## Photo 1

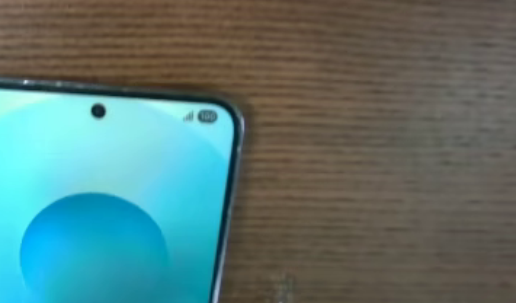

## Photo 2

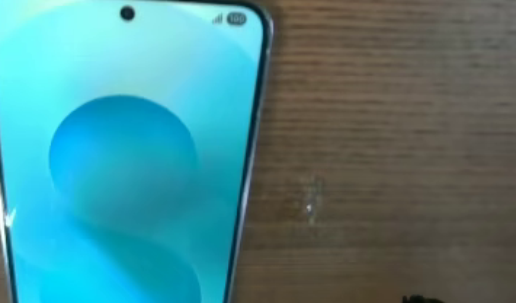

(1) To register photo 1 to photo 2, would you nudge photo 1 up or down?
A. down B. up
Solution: B
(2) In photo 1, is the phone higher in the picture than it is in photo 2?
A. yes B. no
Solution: B
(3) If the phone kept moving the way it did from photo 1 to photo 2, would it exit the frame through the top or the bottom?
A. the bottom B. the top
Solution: B
